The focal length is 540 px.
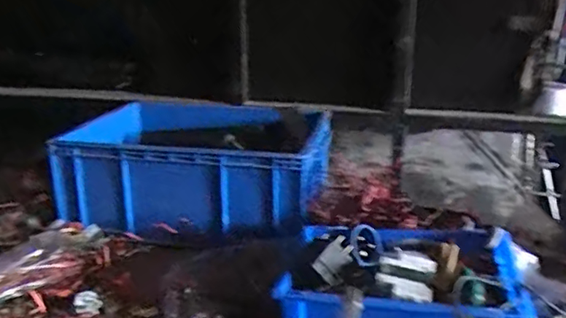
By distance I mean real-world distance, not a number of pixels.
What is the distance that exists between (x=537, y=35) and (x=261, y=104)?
0.603 meters

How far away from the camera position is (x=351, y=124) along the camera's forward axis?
141.9cm

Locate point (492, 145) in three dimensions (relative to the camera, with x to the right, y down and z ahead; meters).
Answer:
(0.580, -0.037, 1.495)

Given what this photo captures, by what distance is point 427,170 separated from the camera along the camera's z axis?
148.3 cm

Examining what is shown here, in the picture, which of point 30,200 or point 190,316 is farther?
point 30,200

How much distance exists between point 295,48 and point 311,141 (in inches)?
14.85

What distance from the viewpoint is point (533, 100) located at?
45.49 inches

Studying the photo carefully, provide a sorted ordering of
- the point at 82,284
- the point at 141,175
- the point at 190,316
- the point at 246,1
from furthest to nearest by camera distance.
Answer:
the point at 246,1 > the point at 141,175 > the point at 82,284 > the point at 190,316

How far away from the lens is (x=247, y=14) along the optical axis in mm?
1177

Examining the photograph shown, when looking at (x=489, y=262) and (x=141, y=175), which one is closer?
(x=489, y=262)

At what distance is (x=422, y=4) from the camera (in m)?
1.156

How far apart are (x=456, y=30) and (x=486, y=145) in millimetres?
415

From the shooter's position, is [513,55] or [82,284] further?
[513,55]

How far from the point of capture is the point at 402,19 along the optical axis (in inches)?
48.04

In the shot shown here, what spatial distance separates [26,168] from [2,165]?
0.059 metres

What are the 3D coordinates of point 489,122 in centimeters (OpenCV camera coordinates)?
(47.1, -8.4, 123.3)

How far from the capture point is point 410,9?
1179 mm

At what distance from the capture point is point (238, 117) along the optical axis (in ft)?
4.100

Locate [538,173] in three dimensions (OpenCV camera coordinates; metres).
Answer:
(0.682, 0.038, 1.443)

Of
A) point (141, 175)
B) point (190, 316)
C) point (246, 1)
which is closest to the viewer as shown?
point (190, 316)

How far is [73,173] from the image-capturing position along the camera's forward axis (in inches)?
38.72

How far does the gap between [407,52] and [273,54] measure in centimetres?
31.1

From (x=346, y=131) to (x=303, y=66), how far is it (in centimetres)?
22.1
